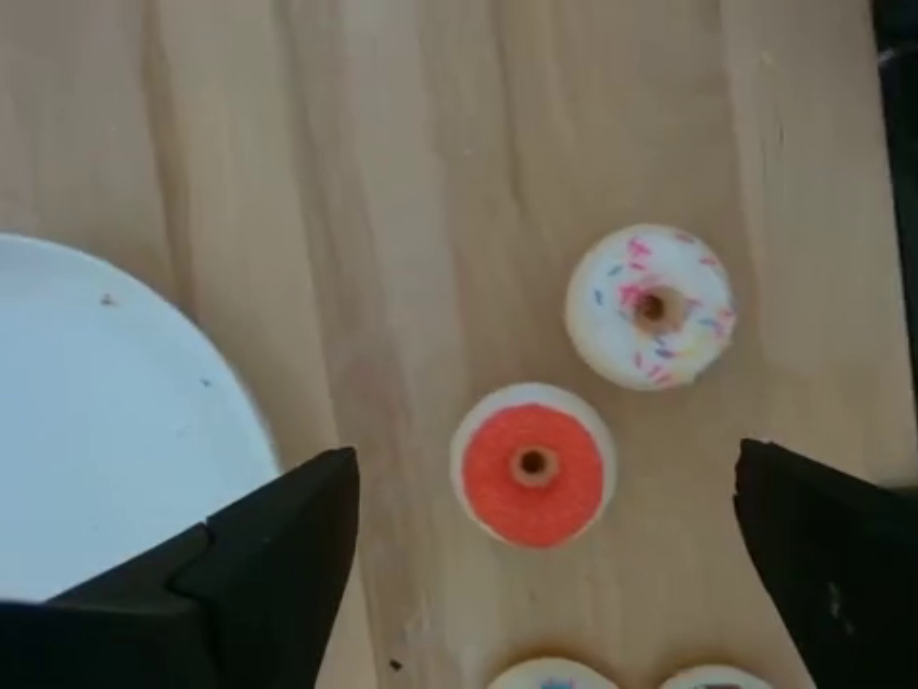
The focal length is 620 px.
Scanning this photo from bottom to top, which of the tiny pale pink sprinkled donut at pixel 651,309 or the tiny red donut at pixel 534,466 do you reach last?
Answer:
the tiny pale pink sprinkled donut
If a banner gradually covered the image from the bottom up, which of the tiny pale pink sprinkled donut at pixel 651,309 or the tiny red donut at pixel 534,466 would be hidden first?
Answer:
the tiny red donut
